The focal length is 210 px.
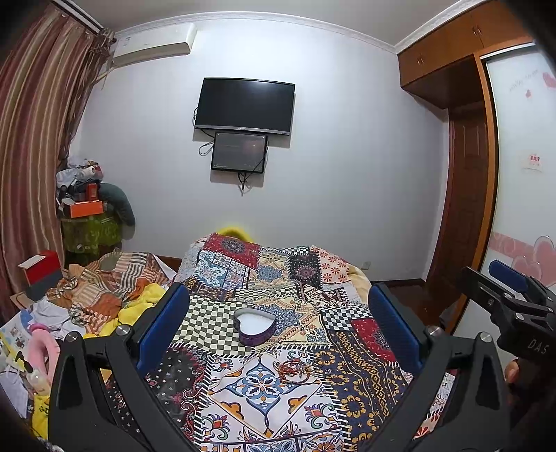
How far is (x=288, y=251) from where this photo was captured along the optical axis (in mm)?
1036

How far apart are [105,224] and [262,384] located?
1.668 m

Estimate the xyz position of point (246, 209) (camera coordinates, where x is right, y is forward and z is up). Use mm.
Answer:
(-250, 1653, 116)

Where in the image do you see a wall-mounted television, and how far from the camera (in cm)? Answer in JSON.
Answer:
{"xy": [245, 106], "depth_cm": 140.4}

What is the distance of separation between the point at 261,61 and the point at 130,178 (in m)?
1.472

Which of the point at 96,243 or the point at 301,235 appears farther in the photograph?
the point at 301,235

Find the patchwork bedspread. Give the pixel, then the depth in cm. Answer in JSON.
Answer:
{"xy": [361, 382], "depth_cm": 26.1}

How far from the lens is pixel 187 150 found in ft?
4.901

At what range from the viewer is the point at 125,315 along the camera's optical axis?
44.7 cm

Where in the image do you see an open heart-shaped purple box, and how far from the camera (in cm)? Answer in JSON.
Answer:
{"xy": [254, 326], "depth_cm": 43.5}

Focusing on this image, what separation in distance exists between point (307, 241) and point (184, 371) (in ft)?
5.067

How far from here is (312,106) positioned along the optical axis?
152.0 cm

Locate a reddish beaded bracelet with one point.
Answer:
(294,369)

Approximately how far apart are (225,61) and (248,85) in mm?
364

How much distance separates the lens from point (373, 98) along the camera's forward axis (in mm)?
1541

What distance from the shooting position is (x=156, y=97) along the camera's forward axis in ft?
4.426

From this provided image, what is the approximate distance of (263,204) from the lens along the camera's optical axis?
1.659 meters

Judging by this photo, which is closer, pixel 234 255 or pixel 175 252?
pixel 234 255

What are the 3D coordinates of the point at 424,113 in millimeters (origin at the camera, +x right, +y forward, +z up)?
(1521, 1614, 1150)

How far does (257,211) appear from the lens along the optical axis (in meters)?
1.667

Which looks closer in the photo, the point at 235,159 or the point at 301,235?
the point at 235,159
